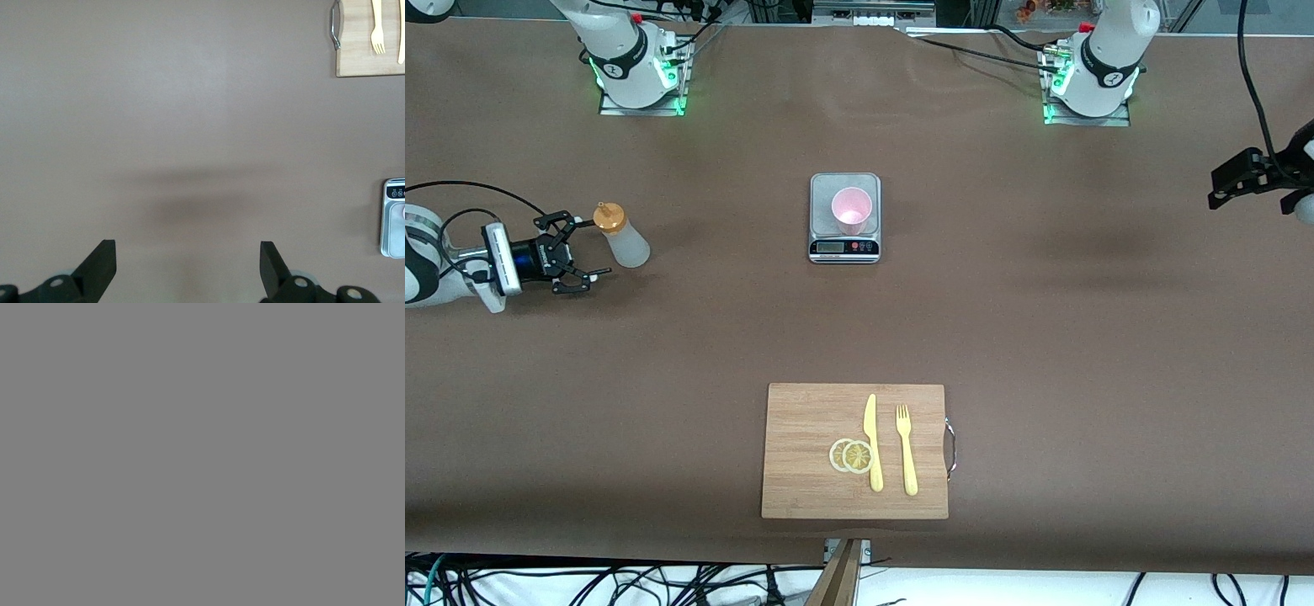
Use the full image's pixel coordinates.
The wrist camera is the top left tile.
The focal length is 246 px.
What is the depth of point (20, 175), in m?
0.578
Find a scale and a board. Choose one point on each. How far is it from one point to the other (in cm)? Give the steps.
Scale: at (393, 218), depth ≈ 58.6 cm
Board: at (354, 57), depth ≈ 55.2 cm
Difference in the image plane ≈ 39.3 cm
Depth difference = 58.6 − 55.2 = 3.4 cm
Distance = √(difference in the image plane² + depth difference²) = √(39.3² + 3.4²) = 39.4 cm
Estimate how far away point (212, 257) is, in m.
0.624
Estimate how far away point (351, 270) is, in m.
0.640
